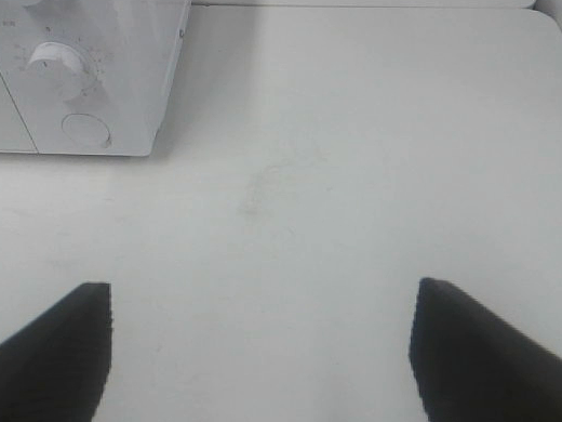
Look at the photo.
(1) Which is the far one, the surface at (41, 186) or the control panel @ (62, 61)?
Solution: the surface at (41, 186)
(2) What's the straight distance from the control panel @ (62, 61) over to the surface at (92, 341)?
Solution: 10.8 inches
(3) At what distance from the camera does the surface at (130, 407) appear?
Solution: 12.7 inches
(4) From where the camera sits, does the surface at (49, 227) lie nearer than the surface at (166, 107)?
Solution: yes
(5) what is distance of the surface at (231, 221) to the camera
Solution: 16.0 inches
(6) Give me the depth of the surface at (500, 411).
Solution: 3.4 inches
